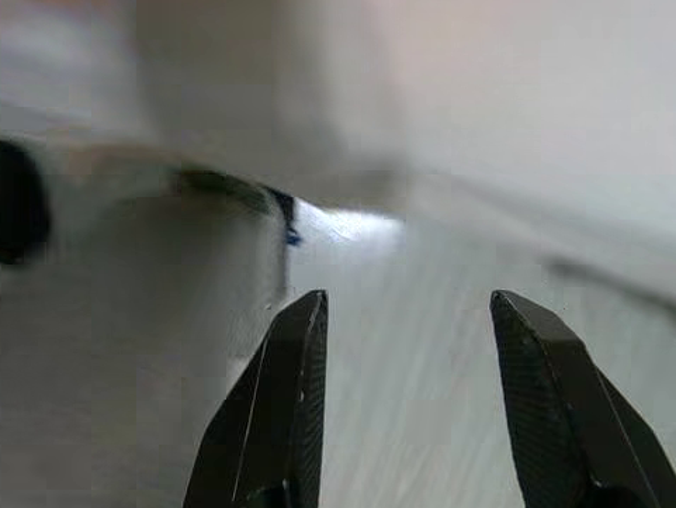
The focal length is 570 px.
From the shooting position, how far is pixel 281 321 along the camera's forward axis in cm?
9.7

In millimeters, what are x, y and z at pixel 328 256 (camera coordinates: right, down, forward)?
(-10, 2, 619)

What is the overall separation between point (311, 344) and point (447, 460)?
2.208ft

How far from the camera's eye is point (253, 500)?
68 millimetres

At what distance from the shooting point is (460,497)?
0.713 m

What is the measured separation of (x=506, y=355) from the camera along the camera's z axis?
103 millimetres

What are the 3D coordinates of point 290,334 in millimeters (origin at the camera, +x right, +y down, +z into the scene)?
(-8, 13, 92)

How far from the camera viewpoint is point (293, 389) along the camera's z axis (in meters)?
0.081

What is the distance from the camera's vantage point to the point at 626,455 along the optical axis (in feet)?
0.229

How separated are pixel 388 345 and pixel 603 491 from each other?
605 mm

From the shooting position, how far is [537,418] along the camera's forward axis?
0.273ft

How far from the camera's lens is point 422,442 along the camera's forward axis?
697 mm

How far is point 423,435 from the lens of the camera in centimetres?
69.6

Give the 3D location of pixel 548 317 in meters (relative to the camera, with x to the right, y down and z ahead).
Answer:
(0.036, 0.011, 0.096)

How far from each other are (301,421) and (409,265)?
56.2 centimetres
